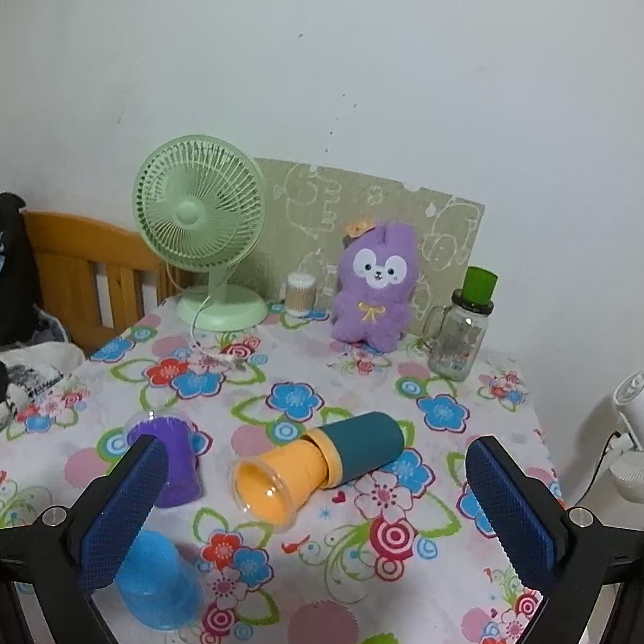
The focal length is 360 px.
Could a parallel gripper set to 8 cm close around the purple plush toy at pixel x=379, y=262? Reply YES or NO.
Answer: NO
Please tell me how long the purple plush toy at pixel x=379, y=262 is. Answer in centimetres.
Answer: 21.1 cm
